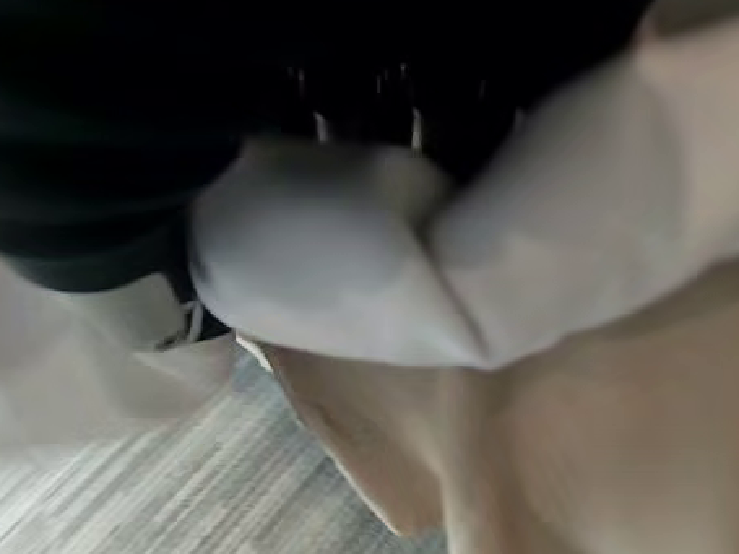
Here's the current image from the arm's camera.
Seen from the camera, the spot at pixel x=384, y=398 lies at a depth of 17.1 cm.
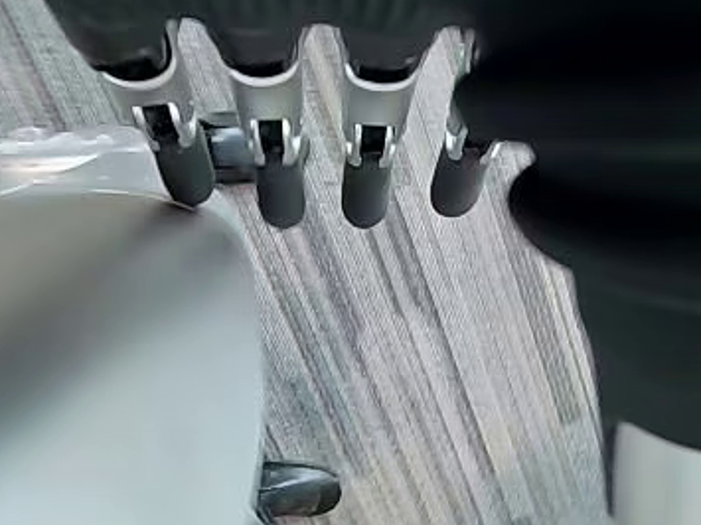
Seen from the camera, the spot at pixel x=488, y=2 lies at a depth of 5.9 cm.
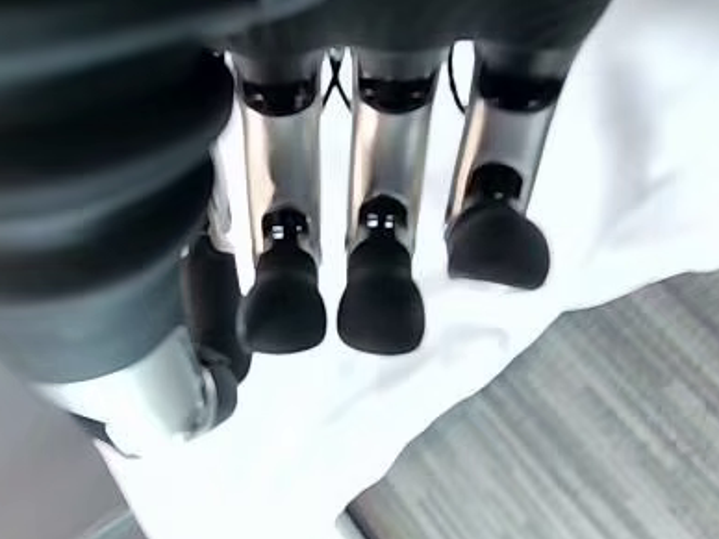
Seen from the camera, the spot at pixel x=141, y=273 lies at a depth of 7.4 cm.
